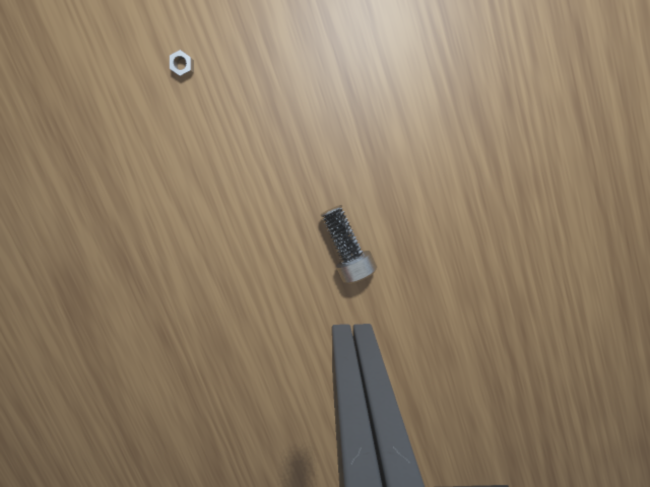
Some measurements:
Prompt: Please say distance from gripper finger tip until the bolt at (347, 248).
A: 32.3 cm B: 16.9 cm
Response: B

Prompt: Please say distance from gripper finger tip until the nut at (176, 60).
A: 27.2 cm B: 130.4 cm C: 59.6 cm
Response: A

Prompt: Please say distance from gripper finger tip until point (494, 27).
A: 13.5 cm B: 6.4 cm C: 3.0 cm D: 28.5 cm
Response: D

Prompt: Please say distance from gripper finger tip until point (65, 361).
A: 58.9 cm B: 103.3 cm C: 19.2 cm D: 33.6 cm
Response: D

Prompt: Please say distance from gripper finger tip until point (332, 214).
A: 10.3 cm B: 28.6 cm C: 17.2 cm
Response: C

